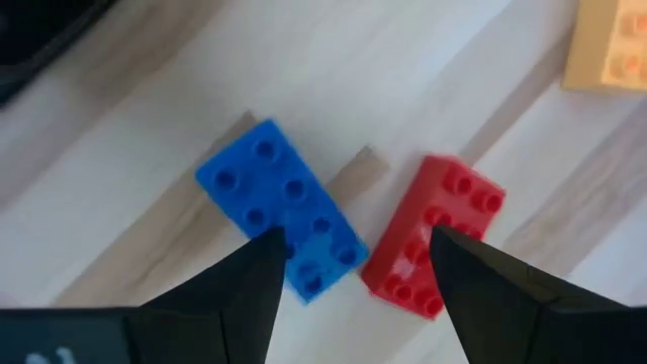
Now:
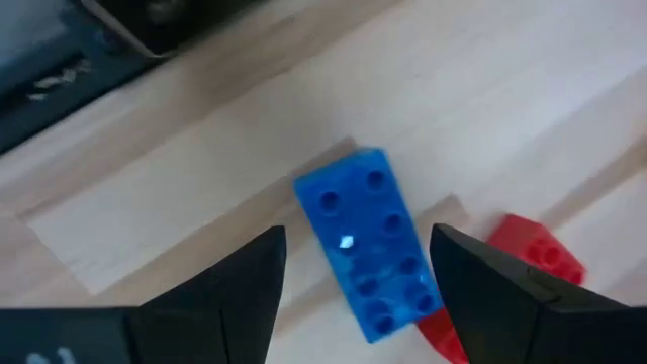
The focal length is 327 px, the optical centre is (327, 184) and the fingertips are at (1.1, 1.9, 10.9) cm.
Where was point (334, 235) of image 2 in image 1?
[242, 211]
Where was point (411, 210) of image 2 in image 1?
[321, 172]
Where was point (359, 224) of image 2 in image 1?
[263, 196]
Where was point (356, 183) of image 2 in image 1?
[251, 158]
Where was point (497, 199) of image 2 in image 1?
[413, 142]
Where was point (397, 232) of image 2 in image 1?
[302, 195]
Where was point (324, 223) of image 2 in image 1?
[230, 202]
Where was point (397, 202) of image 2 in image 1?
[297, 167]
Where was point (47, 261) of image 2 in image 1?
out of view
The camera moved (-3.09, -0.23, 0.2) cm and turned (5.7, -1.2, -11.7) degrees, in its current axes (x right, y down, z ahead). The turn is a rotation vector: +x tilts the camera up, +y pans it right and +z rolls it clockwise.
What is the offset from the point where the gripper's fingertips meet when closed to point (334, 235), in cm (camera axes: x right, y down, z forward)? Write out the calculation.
In image 1: (242, 211)
Lens distortion: small
With the camera's turn undone = (242, 211) rotated by (-5.7, 1.2, 11.7) degrees = (241, 226)
Shift in x = 241 - 334 = -93 px
Pixels from centre = 241 - 327 = -86 px
Depth = (focal length * move right - pixels from centre * move ahead) / shift = (327 * (-3.09) - (-86) * 0.2) / (-93) = (-1010.43 - (-17.2)) / (-93) = -993.23 / (-93) = 10.7 cm
Right of the camera = (x - centre x) * depth / focal length = (334 - 327) * 10.7 / 327 = 0.2 cm
Down from the camera = (y - centre y) * depth / focal length = (235 - 184) * 10.7 / 327 = 1.7 cm
From the fingertips = (right, down, depth) - fingertips = (0.2, 1.7, 10.7) - (1.1, 1.9, 10.9) = (-0.9, -0.2, -0.2) cm
Is that point where the fingertips would close? yes
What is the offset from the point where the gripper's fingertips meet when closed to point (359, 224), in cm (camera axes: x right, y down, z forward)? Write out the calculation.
In image 1: (263, 196)
Lens distortion: small
With the camera's turn undone = (263, 196) rotated by (-5.7, 1.2, 11.7) degrees = (265, 216)
Shift in x = 265 - 359 = -94 px
Pixels from centre = 265 - 327 = -62 px
Depth = (focal length * move right - pixels from centre * move ahead) / shift = (327 * (-3.09) - (-62) * 0.2) / (-94) = (-1010.43 - (-12.4)) / (-94) = -998.03 / (-94) = 10.6 cm
Right of the camera = (x - centre x) * depth / focal length = (359 - 327) * 10.6 / 327 = 1.0 cm
Down from the camera = (y - centre y) * depth / focal length = (224 - 184) * 10.6 / 327 = 1.3 cm
From the fingertips = (right, down, depth) - fingertips = (1.0, 1.3, 10.6) - (1.1, 1.9, 10.9) = (-0.1, -0.6, -0.3) cm
Is that point where the fingertips would close? yes
